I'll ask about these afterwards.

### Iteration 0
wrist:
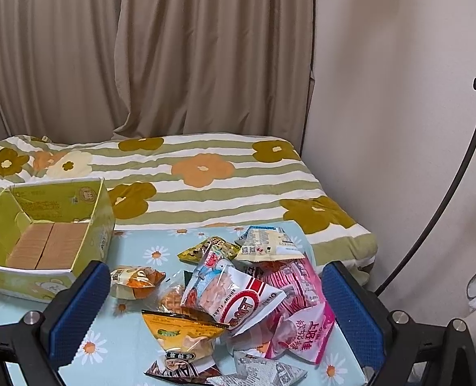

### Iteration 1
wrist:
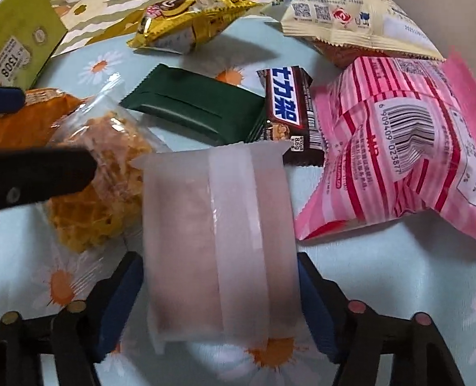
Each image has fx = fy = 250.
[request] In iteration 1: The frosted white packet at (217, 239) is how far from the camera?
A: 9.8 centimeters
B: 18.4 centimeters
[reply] A
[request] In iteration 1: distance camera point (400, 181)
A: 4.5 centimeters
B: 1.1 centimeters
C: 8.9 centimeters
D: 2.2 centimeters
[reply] C
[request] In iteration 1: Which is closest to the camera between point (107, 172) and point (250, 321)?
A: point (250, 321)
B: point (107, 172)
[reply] A
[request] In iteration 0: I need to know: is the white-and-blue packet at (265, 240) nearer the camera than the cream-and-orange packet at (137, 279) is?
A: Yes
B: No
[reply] B
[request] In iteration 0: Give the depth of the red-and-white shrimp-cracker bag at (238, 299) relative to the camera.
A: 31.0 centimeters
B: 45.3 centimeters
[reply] A
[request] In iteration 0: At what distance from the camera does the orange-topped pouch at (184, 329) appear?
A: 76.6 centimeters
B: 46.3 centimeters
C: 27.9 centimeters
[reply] C
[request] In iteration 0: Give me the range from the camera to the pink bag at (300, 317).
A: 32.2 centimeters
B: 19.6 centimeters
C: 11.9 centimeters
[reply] A
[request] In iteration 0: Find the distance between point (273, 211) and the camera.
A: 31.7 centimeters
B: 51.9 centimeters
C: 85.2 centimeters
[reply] C
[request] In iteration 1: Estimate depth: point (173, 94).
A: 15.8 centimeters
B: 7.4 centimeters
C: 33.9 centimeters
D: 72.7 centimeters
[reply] A
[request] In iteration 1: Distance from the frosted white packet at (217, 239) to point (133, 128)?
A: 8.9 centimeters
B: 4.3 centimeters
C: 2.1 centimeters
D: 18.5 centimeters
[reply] A
